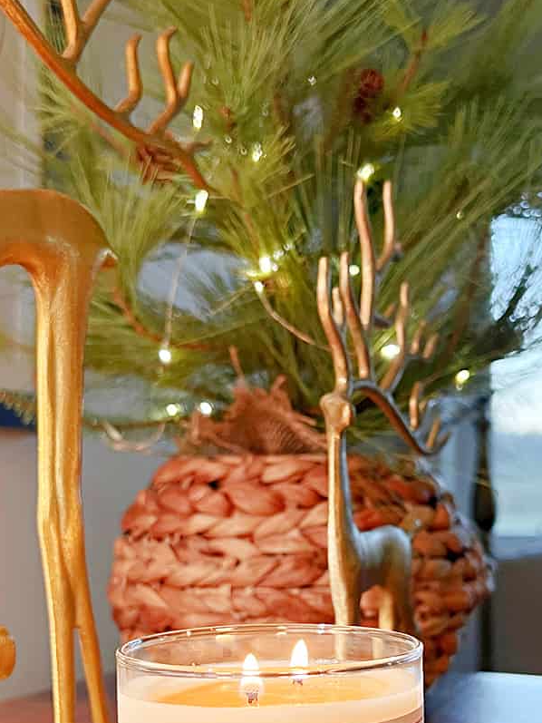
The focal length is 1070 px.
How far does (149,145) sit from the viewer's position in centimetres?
44

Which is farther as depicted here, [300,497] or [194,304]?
[194,304]

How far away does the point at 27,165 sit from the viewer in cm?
74

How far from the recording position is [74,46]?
377mm

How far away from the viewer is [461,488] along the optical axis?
1.61 m

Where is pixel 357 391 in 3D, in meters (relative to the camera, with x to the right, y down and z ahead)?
(0.04, 0.01, 0.44)

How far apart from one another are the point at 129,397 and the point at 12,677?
8.8 inches

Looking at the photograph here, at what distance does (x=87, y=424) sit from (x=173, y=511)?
0.14 m

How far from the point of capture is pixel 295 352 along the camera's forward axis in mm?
613

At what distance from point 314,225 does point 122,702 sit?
35cm

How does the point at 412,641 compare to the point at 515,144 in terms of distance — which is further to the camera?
the point at 515,144

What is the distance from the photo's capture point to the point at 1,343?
705 mm

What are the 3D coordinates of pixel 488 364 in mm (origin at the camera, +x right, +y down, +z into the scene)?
(135, 2, 658)

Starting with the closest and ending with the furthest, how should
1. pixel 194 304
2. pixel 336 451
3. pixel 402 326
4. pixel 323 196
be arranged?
pixel 336 451, pixel 402 326, pixel 323 196, pixel 194 304

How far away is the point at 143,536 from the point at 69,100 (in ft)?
0.74

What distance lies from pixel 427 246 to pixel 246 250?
0.11 m

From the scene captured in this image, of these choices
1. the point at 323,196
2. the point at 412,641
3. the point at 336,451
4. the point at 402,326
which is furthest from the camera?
the point at 323,196

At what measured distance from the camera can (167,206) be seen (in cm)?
59

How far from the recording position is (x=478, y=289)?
663mm

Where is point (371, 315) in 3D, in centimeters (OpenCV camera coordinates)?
(4, -2, 46)

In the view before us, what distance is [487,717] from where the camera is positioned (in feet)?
2.10

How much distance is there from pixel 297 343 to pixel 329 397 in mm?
213

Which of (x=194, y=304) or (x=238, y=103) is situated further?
(x=194, y=304)
